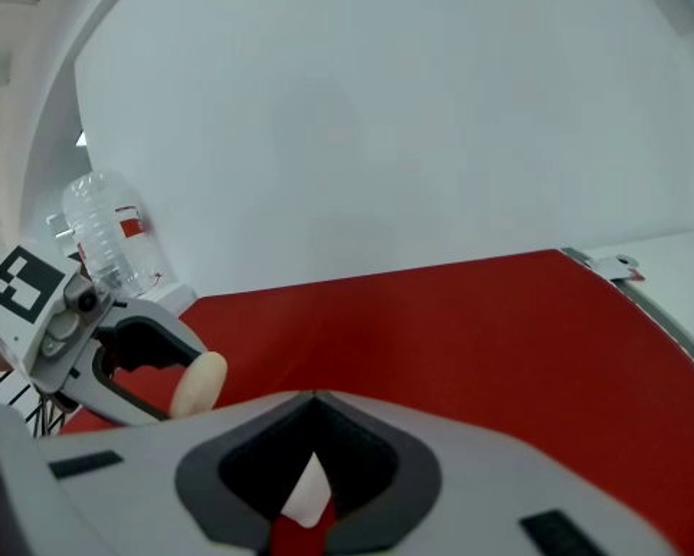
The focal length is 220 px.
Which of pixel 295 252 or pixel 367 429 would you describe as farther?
pixel 295 252

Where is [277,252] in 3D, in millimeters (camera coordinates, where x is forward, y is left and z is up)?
(585, 194, 72)

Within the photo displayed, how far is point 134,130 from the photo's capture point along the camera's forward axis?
0.436m

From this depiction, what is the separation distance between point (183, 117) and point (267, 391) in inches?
28.78

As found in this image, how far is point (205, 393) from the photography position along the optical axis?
0.117m

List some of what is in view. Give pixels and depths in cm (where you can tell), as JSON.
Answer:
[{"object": "white wall", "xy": [421, 107], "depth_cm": 40.4}, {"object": "clear plastic bottle", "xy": [110, 242]}]

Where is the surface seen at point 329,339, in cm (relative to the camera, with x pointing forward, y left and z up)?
(38.3, 3.1, -11.1)

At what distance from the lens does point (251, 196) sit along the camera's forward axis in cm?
52.2

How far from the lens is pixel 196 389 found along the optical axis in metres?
0.113

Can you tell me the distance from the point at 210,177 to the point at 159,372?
20.78 inches

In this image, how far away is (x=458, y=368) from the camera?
10.83 inches

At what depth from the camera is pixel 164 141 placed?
458mm

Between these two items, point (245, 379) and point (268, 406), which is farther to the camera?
point (245, 379)

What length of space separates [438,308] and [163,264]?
0.889m

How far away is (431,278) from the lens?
498 millimetres

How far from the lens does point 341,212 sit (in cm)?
52.2

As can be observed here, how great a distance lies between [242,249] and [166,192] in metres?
0.337

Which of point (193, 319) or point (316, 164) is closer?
point (316, 164)
